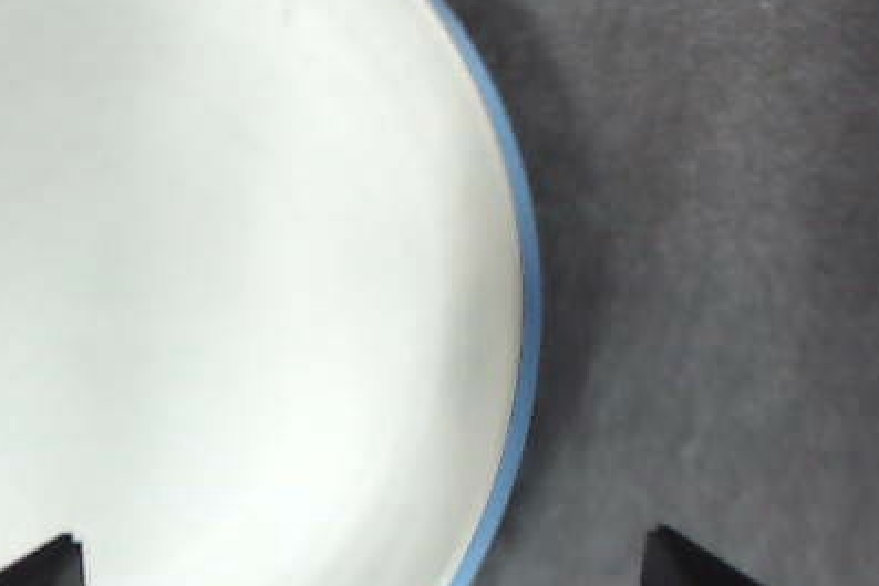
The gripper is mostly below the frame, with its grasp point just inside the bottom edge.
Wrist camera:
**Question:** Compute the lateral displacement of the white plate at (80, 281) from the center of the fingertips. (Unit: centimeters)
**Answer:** left 7 centimeters

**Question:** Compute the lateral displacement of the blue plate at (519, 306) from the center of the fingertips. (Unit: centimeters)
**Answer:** right 3 centimeters

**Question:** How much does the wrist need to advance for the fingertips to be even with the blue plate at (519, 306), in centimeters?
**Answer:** approximately 7 centimeters

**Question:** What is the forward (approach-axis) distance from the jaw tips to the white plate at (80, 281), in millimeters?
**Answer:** approximately 118 millimeters

